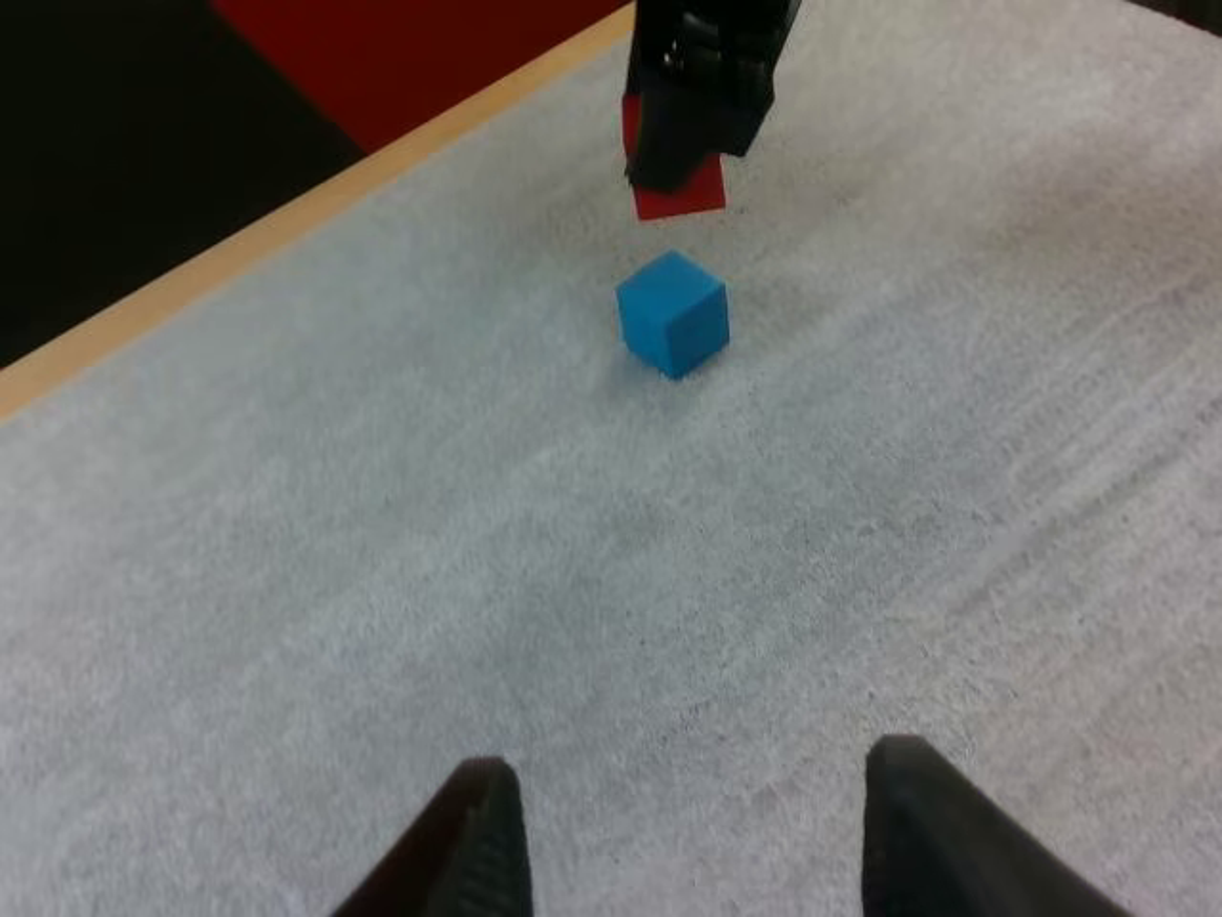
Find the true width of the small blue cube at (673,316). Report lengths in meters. I'd estimate 0.058 m.
